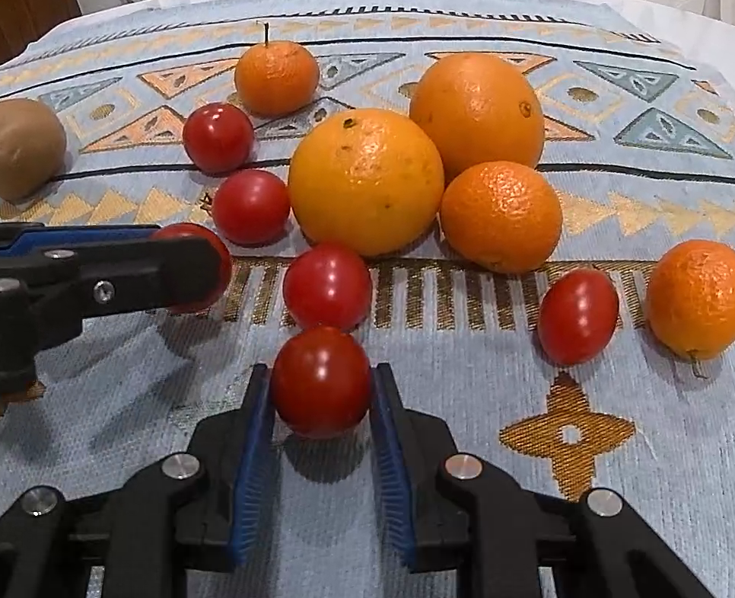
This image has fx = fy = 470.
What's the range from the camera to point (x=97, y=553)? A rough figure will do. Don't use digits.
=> Sixty-three millimetres.
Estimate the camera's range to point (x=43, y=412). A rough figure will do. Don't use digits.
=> One hundred thirty-five millimetres.
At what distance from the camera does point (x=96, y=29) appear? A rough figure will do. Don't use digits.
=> Three hundred seventy-nine millimetres.
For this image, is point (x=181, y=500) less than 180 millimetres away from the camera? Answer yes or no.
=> Yes.
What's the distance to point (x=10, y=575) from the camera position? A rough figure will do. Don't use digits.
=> Forty-nine millimetres.
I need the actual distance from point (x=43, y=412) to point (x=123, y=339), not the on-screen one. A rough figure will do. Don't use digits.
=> Forty-two millimetres.
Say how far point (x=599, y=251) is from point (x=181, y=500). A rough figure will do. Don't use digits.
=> One hundred sixty-nine millimetres.
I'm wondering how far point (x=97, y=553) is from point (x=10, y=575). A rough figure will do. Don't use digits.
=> Seventeen millimetres.
